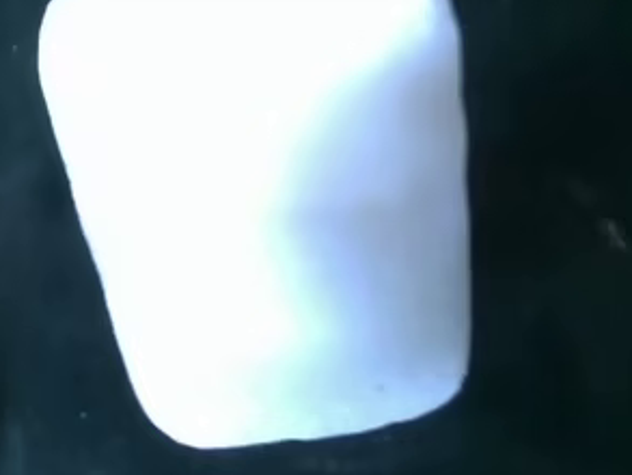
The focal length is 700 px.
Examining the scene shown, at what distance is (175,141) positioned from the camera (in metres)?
0.10

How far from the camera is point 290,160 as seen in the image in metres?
0.10

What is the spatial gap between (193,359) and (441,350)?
4.2 centimetres

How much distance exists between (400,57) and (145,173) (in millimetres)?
40

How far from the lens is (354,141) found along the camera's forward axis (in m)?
0.10

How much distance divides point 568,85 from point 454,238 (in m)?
0.03

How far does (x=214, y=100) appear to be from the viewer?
98 millimetres

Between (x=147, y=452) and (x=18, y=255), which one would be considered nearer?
(x=18, y=255)

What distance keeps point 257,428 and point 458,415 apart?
0.05 metres

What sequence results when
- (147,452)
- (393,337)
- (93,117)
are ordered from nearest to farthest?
(93,117)
(393,337)
(147,452)

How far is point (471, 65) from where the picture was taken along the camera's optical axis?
0.12m

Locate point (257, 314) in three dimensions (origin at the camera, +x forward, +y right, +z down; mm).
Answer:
(114, -10, 12)

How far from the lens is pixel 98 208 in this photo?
10.5 cm

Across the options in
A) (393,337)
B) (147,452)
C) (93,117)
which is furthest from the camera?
(147,452)

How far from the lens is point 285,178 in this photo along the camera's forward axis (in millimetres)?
103

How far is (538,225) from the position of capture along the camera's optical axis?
0.14m

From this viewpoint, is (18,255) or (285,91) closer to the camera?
(285,91)

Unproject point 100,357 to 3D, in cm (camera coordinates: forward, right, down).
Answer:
(13.8, -4.3, 2.4)

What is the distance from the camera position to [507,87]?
0.12m

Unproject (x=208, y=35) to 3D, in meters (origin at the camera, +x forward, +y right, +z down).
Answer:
(0.096, -0.015, -0.028)

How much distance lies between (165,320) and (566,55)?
0.08m
